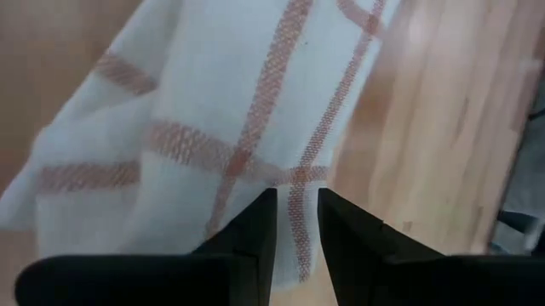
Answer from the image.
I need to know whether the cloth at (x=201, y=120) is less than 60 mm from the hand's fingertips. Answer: Yes.
